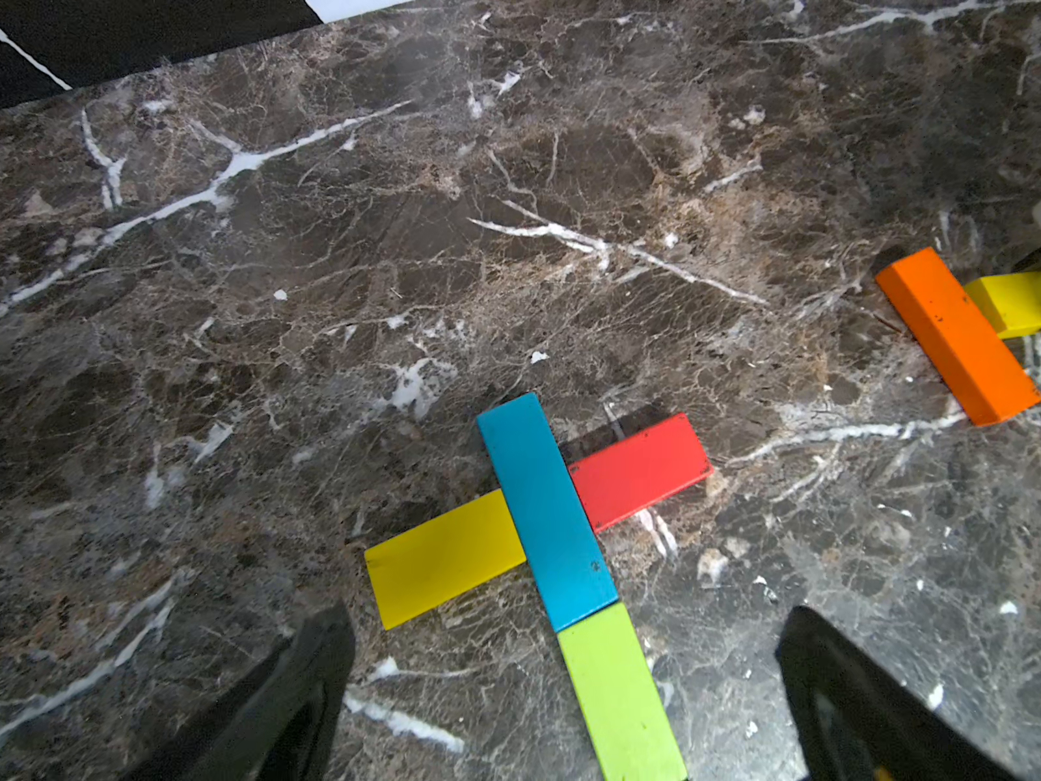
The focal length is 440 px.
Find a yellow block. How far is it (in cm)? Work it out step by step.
Pixel: (461, 548)
Endpoints: (374, 591), (513, 525)
Size in the image = sqrt((513 - 374)^2 + (591 - 525)^2) = 154 px
Physical size ≈ 5.9 cm
Distance from the camera = focal length * physical size / size in the image = 440 * 5.9 / 154 = 16.9 cm
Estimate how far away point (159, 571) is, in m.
0.184
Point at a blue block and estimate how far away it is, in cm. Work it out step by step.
Pixel: (552, 524)
Endpoints: (514, 523), (578, 498)
Size in the image = sqrt((578 - 514)^2 + (523 - 498)^2) = 69 px
Physical size ≈ 2.9 cm
Distance from the camera = focal length * physical size / size in the image = 440 * 2.9 / 69 = 18.5 cm
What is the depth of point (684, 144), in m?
0.270
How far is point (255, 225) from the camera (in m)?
0.237
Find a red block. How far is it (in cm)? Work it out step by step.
Pixel: (652, 465)
Endpoints: (581, 500), (699, 441)
Size in the image = sqrt((699 - 581)^2 + (500 - 441)^2) = 132 px
Physical size ≈ 5.9 cm
Distance from the camera = focal length * physical size / size in the image = 440 * 5.9 / 132 = 19.7 cm
